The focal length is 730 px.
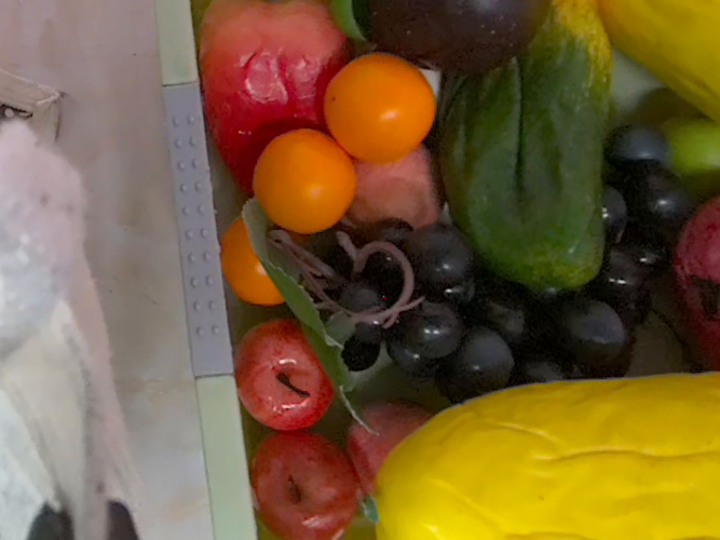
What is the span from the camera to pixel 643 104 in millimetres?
318

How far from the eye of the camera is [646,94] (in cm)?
31.7

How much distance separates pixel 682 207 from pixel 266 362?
14.3cm

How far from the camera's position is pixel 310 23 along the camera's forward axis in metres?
0.252

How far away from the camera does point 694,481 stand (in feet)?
0.758

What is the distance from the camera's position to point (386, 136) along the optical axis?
0.245m

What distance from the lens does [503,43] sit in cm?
23.7

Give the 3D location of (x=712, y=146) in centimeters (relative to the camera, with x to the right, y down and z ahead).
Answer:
(10.9, -4.2, 29.9)

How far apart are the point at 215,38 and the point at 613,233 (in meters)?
0.145

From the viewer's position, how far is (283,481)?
0.257 m

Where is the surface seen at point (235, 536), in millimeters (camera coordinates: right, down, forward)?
(-34, 65, 205)

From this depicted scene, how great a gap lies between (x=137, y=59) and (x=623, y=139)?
177 millimetres

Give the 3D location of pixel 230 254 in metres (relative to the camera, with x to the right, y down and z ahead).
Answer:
(-0.044, -0.004, 0.255)

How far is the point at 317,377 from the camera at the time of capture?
0.260 metres

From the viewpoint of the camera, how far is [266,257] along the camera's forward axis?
22.5cm
